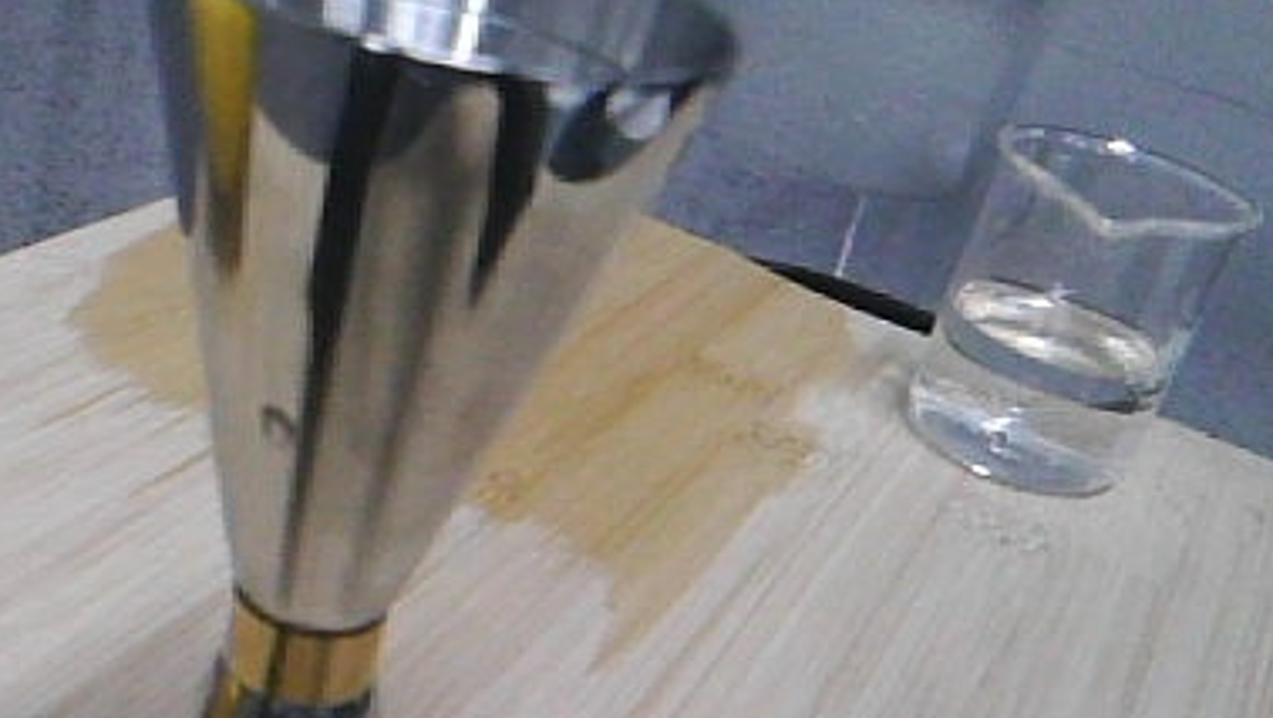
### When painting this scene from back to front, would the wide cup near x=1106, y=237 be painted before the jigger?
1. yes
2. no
1

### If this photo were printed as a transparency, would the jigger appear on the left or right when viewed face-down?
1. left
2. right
2

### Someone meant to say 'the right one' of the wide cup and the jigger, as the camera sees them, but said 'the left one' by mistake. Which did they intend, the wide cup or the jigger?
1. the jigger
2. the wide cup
2

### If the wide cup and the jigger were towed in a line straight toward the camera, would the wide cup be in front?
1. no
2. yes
1

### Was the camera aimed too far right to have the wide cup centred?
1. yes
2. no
2

